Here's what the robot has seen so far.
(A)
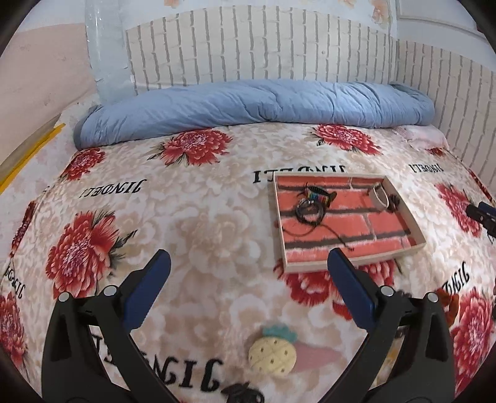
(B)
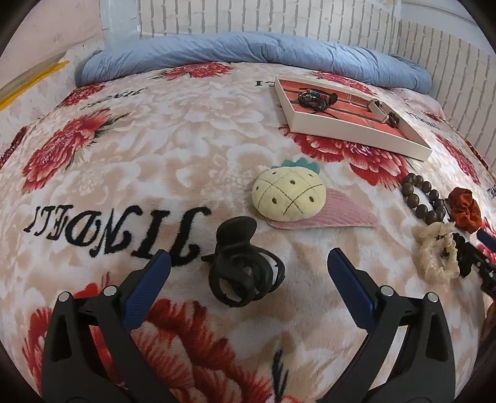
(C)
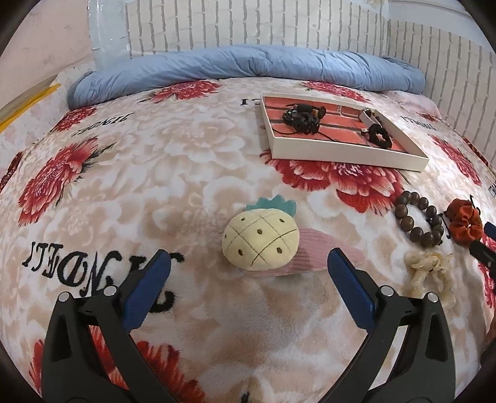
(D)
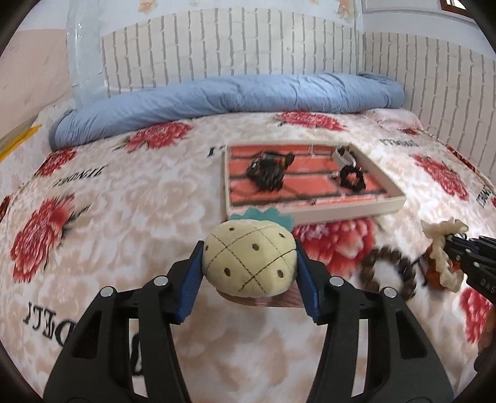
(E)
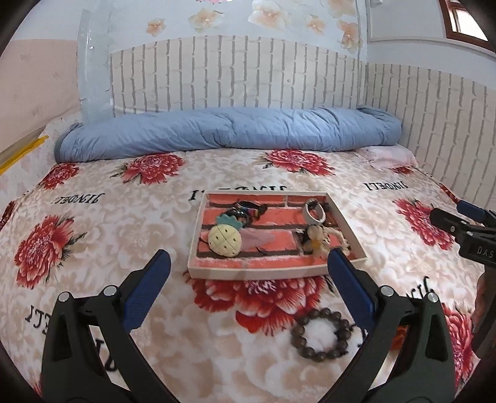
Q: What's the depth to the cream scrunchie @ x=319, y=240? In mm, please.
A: Relative to the camera, the cream scrunchie @ x=319, y=240 sits at a depth of 328 millimetres.
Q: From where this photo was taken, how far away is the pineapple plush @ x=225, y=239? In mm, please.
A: Looking through the camera, the pineapple plush @ x=225, y=239 is about 322 millimetres away.
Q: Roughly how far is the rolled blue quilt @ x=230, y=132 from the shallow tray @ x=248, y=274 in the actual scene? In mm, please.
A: The distance from the rolled blue quilt @ x=230, y=132 to the shallow tray @ x=248, y=274 is 643 millimetres.
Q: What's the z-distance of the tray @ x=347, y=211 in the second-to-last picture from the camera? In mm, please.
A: The depth of the tray @ x=347, y=211 in the second-to-last picture is 261 millimetres.
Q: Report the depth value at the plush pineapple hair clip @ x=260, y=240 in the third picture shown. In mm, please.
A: Relative to the camera, the plush pineapple hair clip @ x=260, y=240 in the third picture shown sits at a depth of 129 millimetres.
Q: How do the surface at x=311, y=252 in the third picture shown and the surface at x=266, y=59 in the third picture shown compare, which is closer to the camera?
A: Looking at the surface at x=311, y=252 in the third picture shown and the surface at x=266, y=59 in the third picture shown, what sits nearer the lens is the surface at x=311, y=252 in the third picture shown.
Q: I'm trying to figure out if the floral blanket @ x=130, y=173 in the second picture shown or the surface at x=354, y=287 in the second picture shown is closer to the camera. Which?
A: Between the surface at x=354, y=287 in the second picture shown and the floral blanket @ x=130, y=173 in the second picture shown, the nearer to the camera turns out to be the surface at x=354, y=287 in the second picture shown.
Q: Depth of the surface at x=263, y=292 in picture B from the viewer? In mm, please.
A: The estimated depth of the surface at x=263, y=292 in picture B from the camera is 105 millimetres.
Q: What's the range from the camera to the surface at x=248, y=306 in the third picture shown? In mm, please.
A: The estimated depth of the surface at x=248, y=306 in the third picture shown from the camera is 129 millimetres.
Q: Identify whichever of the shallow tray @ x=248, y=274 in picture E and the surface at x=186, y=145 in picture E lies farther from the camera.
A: Ranking the shallow tray @ x=248, y=274 in picture E and the surface at x=186, y=145 in picture E by depth, the farther comes out as the surface at x=186, y=145 in picture E.
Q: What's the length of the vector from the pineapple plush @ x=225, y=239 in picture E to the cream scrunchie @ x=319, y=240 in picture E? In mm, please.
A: The distance separating the pineapple plush @ x=225, y=239 in picture E and the cream scrunchie @ x=319, y=240 in picture E is roughly 171 millimetres.
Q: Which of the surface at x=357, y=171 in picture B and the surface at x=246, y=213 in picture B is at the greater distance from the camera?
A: Between the surface at x=246, y=213 in picture B and the surface at x=357, y=171 in picture B, the one that lies farther from the camera is the surface at x=357, y=171 in picture B.
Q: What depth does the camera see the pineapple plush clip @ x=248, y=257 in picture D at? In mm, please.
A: The distance from the camera to the pineapple plush clip @ x=248, y=257 in picture D is 93 millimetres.
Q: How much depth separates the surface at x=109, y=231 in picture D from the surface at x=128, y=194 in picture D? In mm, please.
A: The depth of the surface at x=128, y=194 in picture D minus the depth of the surface at x=109, y=231 in picture D comes out to 75 millimetres.
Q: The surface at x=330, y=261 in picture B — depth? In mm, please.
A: Along the camera's viewing axis, the surface at x=330, y=261 in picture B is 108 millimetres out.
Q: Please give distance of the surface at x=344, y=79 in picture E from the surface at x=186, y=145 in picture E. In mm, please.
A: Taking depth into account, the surface at x=344, y=79 in picture E and the surface at x=186, y=145 in picture E are 1194 millimetres apart.
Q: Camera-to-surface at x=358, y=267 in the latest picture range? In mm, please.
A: The estimated depth of the surface at x=358, y=267 in the latest picture from the camera is 310 millimetres.
